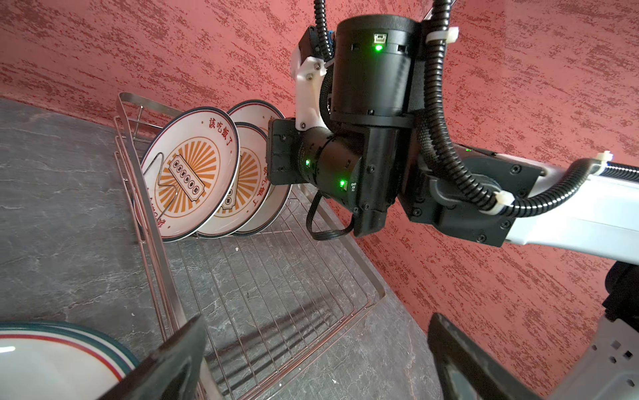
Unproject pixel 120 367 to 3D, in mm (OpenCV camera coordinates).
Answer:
(-162, 130, 184)

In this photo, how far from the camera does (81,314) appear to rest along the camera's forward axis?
0.214m

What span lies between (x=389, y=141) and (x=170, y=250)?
323 millimetres

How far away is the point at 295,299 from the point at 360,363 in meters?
0.151

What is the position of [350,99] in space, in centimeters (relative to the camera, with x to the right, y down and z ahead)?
(2.3, -6.3, 15.2)

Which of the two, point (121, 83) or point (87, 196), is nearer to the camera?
point (87, 196)

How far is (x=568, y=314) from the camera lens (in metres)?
0.512

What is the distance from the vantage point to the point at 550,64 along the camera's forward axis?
566 mm

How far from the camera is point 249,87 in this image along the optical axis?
540 millimetres

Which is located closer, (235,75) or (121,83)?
(121,83)

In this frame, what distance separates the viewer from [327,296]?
460mm

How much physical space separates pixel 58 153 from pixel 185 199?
0.655 ft

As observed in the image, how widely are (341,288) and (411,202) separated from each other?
399 millimetres

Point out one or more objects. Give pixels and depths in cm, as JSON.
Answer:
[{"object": "outer sunburst plate", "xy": [190, 173], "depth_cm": 31.0}, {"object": "striped-rim plate", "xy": [52, 363], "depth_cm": 16.6}]

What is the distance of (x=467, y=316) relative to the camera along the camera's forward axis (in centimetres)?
61.9

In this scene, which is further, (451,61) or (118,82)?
(451,61)

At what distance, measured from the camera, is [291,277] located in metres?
0.433

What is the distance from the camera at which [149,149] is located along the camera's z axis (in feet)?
1.097
